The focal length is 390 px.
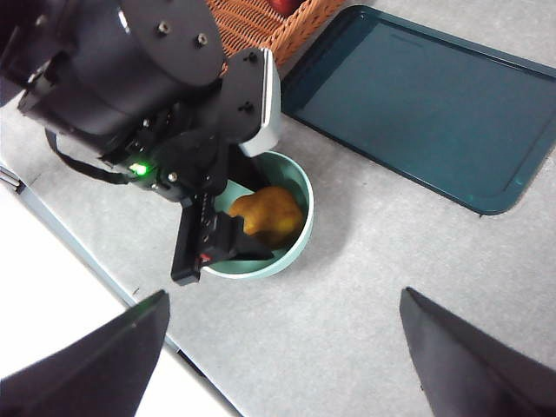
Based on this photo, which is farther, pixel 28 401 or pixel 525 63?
pixel 525 63

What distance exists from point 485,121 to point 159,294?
0.352m

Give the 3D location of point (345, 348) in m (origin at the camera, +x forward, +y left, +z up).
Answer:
(0.322, -0.049, -0.116)

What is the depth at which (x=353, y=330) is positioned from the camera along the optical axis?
326 mm

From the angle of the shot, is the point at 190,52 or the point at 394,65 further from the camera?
the point at 394,65

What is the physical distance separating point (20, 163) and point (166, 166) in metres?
0.383

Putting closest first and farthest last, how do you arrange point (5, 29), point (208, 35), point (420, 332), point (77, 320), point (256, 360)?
1. point (420, 332)
2. point (5, 29)
3. point (208, 35)
4. point (256, 360)
5. point (77, 320)

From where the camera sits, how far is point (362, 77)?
0.424m

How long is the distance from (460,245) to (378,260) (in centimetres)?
6.8

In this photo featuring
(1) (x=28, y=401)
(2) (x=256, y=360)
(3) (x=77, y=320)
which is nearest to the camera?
(1) (x=28, y=401)

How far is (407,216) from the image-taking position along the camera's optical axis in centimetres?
35.3

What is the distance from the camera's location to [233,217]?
0.271 meters

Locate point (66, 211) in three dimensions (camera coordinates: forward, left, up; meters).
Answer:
(0.454, 0.252, -0.005)

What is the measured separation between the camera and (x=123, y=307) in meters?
0.389

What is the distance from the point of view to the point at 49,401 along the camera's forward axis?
7.0cm

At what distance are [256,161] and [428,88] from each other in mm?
195

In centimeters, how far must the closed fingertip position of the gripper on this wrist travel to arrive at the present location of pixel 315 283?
23.1

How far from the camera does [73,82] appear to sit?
176 millimetres

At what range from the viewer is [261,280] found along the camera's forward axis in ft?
1.192

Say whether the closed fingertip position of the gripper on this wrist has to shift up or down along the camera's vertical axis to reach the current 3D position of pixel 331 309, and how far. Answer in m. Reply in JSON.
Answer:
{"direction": "down", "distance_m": 0.058}

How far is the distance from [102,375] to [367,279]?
0.279 m

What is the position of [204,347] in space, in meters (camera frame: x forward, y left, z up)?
(0.351, 0.072, -0.126)

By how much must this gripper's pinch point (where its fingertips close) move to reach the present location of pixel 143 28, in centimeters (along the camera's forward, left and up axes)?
(4.1, 6.0, 10.5)

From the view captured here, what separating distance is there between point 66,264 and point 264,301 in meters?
0.230

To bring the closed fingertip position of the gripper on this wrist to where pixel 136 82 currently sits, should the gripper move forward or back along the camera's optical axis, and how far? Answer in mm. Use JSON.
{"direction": "forward", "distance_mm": 52}

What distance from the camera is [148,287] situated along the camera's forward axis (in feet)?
1.278

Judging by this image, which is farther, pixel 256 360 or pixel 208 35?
pixel 256 360
